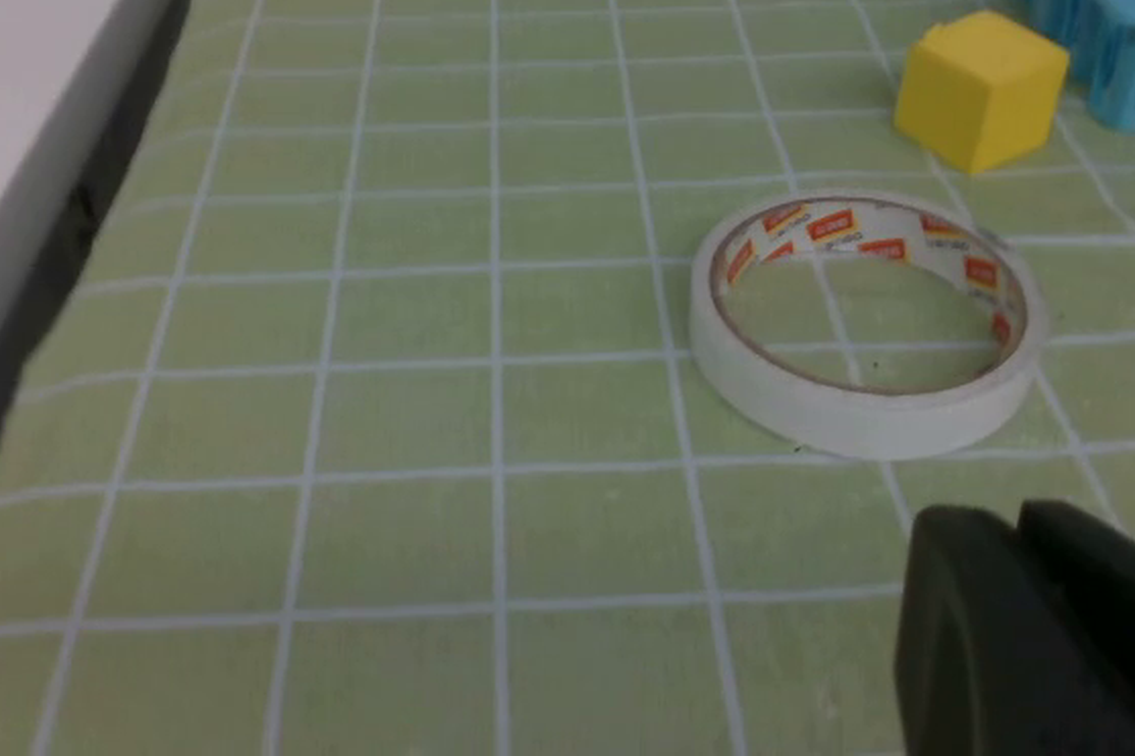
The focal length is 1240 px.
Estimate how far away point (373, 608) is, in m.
0.287
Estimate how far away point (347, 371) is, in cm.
34.8
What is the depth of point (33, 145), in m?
0.471
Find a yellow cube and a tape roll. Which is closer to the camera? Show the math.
Yellow cube: pixel (983, 78), depth ≈ 39.4 cm
Tape roll: pixel (850, 420), depth ≈ 31.1 cm
Comparison: 31.1 < 39.4
Closer to the camera: tape roll
